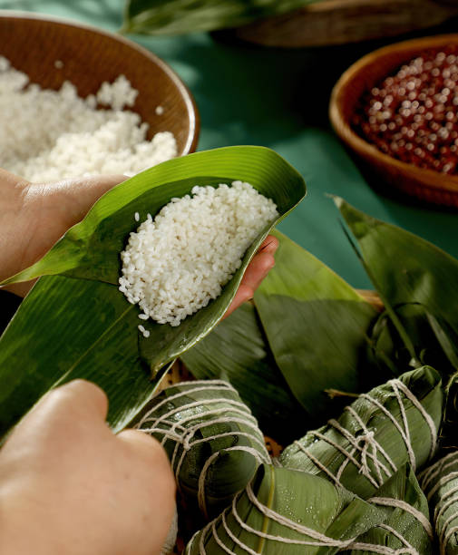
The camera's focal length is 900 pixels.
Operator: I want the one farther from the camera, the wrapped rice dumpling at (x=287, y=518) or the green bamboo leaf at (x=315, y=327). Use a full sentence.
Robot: Of the wrapped rice dumpling at (x=287, y=518) and the green bamboo leaf at (x=315, y=327), the one with the larger depth is the green bamboo leaf.
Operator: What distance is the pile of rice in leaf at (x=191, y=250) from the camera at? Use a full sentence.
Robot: The distance from the camera to the pile of rice in leaf at (x=191, y=250) is 42 centimeters.
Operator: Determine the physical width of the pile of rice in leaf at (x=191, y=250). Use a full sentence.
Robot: Side to side, the width of the pile of rice in leaf at (x=191, y=250) is about 4 centimeters.
